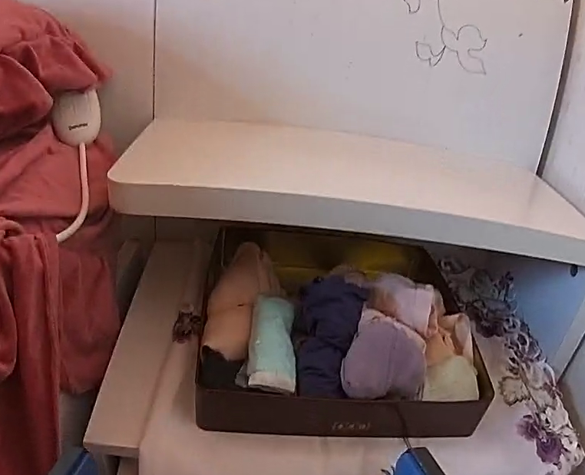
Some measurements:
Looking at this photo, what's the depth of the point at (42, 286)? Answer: 27.7 cm
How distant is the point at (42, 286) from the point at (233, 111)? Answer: 31.2 cm
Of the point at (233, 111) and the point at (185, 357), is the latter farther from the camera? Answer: No
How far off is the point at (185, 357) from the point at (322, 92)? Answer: 31.8 cm
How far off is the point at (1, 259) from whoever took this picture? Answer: 25.8 cm
